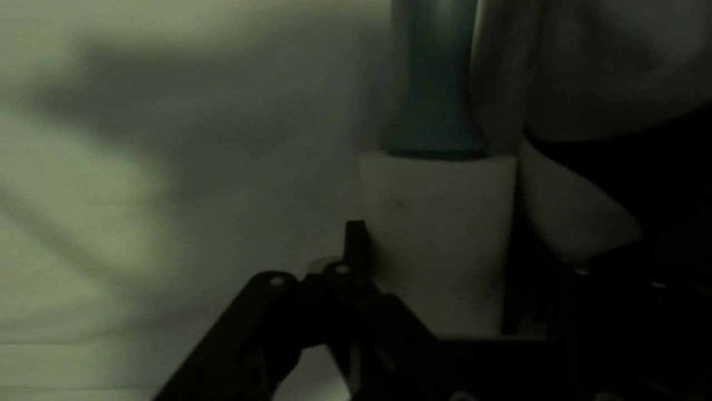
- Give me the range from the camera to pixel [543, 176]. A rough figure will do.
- Approx. 13 centimeters.
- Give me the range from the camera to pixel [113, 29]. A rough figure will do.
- Approx. 15 centimeters.
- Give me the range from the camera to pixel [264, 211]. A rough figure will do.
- Approx. 18 centimeters.
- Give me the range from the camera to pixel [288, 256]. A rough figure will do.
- Approx. 18 centimeters.
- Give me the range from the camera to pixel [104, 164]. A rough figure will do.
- Approx. 17 centimeters.
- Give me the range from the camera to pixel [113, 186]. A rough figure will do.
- Approx. 17 centimeters.
